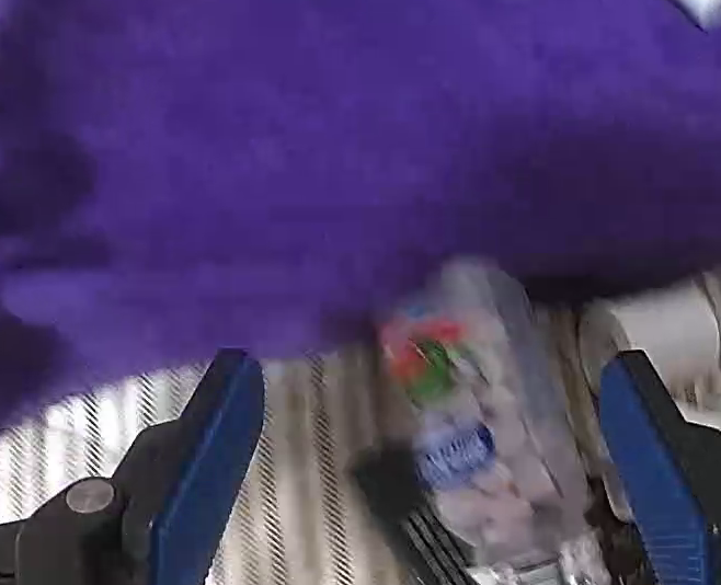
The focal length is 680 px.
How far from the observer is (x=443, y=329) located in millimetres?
151

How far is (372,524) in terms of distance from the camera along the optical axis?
17.0 cm

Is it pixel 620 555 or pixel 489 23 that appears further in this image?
pixel 489 23

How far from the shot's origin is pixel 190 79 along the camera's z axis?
20.8 centimetres

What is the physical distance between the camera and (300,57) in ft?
0.708

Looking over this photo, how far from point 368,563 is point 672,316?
0.104 metres

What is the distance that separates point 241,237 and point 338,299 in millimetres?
45

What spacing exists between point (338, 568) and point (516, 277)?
0.088 metres

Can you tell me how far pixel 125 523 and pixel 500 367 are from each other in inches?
3.50

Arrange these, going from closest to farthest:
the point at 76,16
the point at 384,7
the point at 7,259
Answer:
1. the point at 7,259
2. the point at 76,16
3. the point at 384,7

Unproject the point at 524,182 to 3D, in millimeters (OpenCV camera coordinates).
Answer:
(52, -34, 206)

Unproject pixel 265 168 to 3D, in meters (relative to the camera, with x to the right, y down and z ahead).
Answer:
(-0.029, -0.037, 0.199)

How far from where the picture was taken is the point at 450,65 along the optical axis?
0.725ft

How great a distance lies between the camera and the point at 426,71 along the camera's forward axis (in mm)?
218

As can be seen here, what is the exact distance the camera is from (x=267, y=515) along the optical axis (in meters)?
0.169

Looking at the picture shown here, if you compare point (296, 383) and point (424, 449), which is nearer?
point (424, 449)

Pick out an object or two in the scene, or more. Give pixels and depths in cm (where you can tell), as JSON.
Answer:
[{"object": "purple towel", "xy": [388, 106], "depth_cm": 21.2}, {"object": "clear plastic packet", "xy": [498, 446]}]

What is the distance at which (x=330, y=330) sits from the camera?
0.562ft
